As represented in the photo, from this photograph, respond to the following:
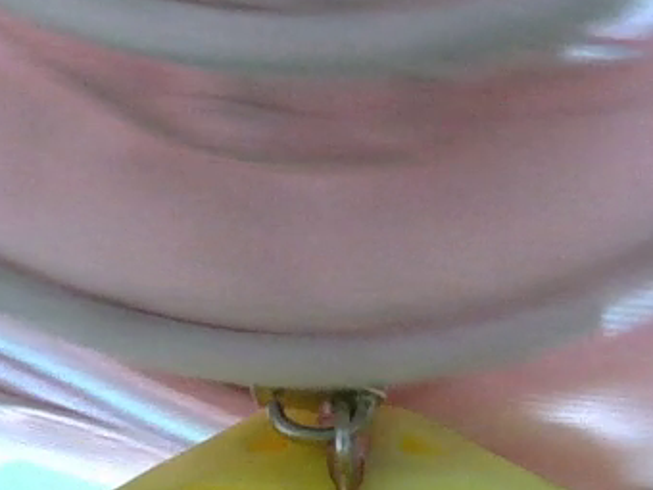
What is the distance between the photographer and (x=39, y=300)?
4.13 inches

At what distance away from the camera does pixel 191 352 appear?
99mm

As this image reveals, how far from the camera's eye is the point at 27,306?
0.344 ft

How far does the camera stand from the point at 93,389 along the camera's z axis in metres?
0.108

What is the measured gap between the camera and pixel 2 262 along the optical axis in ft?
0.345

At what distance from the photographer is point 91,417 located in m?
0.112

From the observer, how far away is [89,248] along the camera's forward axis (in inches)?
3.97
